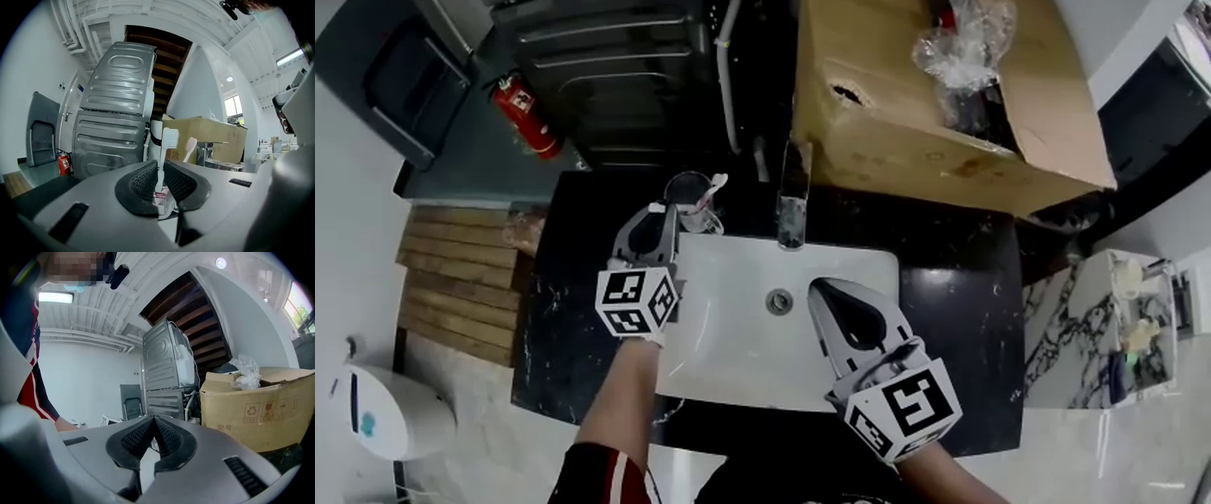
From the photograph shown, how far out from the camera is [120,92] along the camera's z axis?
45.6cm

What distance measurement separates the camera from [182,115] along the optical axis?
1483 mm

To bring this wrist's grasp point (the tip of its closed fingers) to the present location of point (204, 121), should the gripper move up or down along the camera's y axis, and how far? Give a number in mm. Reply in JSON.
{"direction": "up", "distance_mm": 69}

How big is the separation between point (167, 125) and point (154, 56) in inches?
28.62

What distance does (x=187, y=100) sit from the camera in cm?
137.0

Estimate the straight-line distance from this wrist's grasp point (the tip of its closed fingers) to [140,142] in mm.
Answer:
373

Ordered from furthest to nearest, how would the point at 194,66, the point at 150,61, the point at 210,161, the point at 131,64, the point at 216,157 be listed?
the point at 194,66 > the point at 150,61 > the point at 131,64 > the point at 216,157 > the point at 210,161

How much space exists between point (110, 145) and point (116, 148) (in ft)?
0.124

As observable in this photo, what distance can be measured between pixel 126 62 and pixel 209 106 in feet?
3.430

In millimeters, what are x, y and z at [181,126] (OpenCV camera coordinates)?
(129, 11, 408)

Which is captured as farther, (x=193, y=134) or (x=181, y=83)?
(x=181, y=83)

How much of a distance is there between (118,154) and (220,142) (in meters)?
0.569

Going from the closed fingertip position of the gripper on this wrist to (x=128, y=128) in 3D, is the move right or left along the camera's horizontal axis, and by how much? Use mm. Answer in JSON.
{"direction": "left", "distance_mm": 195}

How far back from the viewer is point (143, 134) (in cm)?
46.7

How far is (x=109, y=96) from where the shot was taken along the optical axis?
0.433m

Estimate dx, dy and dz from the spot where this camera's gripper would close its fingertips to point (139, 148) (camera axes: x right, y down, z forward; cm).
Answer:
(-13.1, 9.3, 34.1)

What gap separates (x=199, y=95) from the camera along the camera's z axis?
3.423ft

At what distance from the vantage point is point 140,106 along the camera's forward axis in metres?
0.490

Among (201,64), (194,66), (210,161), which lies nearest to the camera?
(210,161)

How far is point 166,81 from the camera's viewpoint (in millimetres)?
1568

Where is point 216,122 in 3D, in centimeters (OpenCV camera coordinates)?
(26.3, -0.9, 28.9)

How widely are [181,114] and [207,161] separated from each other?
4.766 feet

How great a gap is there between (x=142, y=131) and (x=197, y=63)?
1.555 metres

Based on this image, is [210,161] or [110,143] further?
[110,143]

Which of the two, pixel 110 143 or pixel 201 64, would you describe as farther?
pixel 201 64

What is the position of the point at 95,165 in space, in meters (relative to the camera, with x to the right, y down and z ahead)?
(-0.407, 0.262, 0.361)

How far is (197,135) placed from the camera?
0.309 metres
